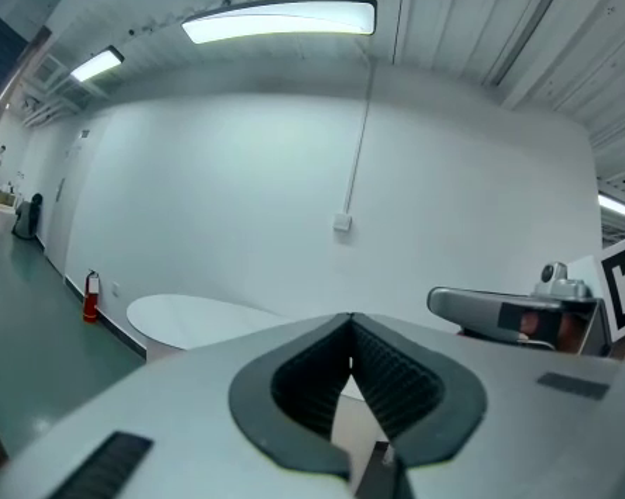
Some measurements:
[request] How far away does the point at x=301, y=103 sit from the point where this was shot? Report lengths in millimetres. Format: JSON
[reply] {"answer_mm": 1260}
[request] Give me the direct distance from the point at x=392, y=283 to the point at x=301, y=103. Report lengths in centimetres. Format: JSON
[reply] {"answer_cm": 131.1}
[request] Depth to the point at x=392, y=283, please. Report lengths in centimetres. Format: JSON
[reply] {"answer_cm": 110.1}
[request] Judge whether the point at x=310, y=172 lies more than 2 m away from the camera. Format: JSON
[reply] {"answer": false}
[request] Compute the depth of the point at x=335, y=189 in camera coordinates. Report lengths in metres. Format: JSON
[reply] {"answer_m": 1.185}
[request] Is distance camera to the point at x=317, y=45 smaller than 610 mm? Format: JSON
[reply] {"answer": false}
